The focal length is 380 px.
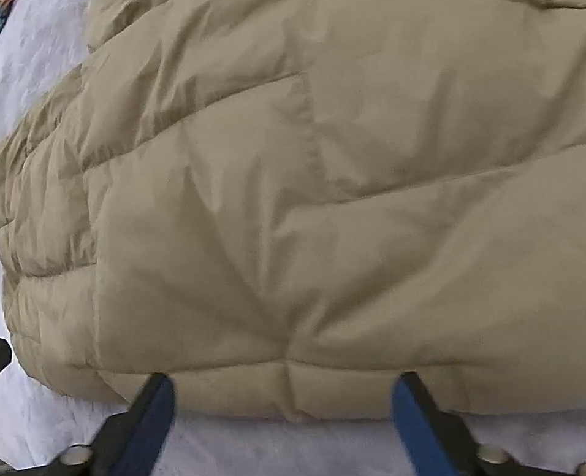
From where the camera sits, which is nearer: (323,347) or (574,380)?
(574,380)

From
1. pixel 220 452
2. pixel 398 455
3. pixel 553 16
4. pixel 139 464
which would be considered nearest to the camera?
pixel 139 464

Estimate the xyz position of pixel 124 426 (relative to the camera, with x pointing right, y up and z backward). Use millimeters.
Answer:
(-41, -45, -78)

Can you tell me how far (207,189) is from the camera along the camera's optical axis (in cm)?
15.6

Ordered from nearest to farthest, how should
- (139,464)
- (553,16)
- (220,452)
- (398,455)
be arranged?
(139,464) < (553,16) < (398,455) < (220,452)

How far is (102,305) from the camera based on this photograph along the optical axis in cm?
18.2

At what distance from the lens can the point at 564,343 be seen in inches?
3.78

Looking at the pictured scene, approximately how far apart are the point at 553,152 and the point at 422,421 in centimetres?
9.6

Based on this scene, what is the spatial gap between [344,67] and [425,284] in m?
0.084

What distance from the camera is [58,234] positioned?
0.208 m

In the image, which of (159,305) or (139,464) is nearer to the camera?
(139,464)

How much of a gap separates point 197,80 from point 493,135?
4.87 inches

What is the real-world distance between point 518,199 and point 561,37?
0.221 ft

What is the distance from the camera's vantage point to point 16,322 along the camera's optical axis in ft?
0.965

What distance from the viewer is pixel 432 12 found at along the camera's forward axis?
0.389ft

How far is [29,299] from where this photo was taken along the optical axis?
0.262 m

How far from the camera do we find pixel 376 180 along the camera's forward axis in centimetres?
13.0

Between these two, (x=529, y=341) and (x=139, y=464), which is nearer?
(x=139, y=464)

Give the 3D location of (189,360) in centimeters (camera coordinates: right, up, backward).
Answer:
(-5.2, -6.1, -17.9)

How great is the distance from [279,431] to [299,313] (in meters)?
0.093

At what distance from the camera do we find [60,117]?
23.6 cm

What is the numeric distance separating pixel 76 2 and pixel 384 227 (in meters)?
0.532

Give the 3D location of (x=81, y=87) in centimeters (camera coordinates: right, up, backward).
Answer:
(-14.9, 11.2, -22.5)
